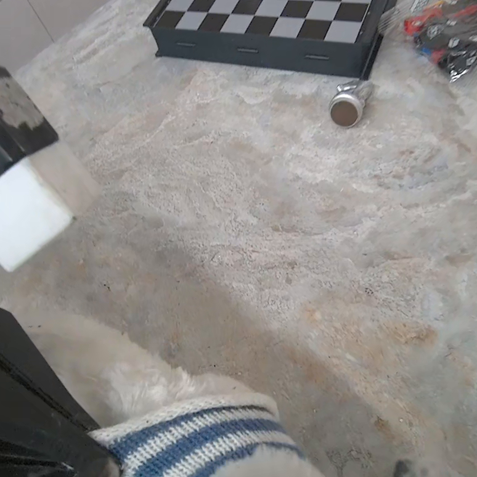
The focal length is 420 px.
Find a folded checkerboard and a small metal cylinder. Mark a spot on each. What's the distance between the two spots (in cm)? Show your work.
Folded checkerboard: pixel (277, 2), depth ≈ 42.9 cm
Small metal cylinder: pixel (347, 103), depth ≈ 35.8 cm
Gap across the image ≈ 13.3 cm
Depth gap = 42.9 - 35.8 = 7.1 cm
Total distance = √(gap across the image² + depth gap²) = √(13.3² + 7.1²) = 15.1 cm
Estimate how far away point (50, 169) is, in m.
0.117
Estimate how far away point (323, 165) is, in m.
0.362
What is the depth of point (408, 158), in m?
0.348
